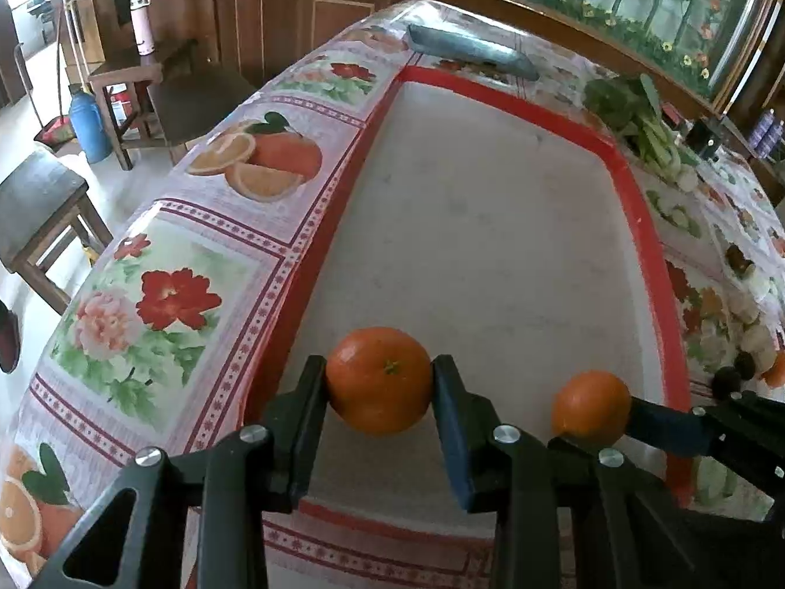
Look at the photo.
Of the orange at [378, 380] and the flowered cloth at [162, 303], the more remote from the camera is the flowered cloth.
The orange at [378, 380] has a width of 1.3 in.
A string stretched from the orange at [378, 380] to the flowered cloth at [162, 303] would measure 4.3 in.
